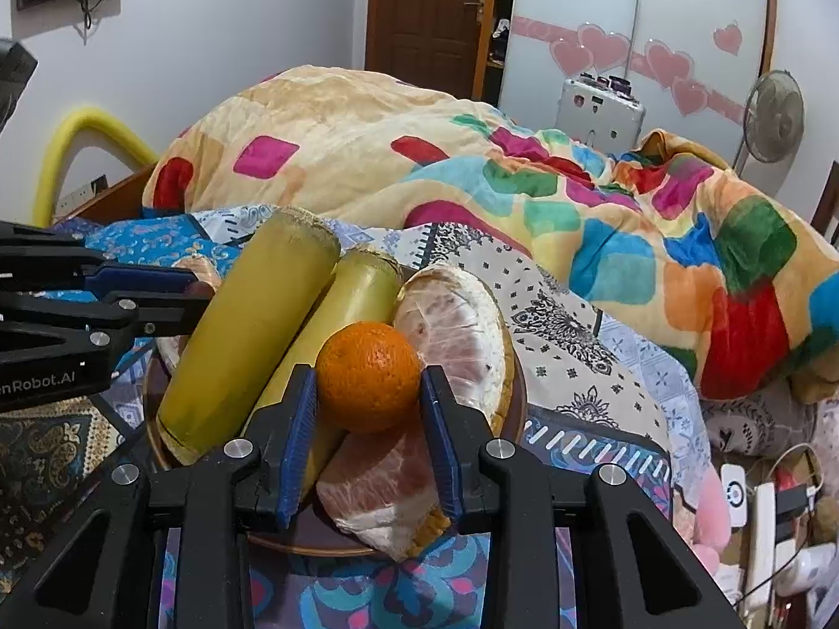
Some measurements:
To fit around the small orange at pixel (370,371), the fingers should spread 3.1 centimetres.
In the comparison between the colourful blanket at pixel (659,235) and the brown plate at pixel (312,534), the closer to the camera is the brown plate.
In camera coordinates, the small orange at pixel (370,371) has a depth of 10.8 centimetres.
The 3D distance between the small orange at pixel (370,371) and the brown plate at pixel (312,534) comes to 7.1 centimetres.
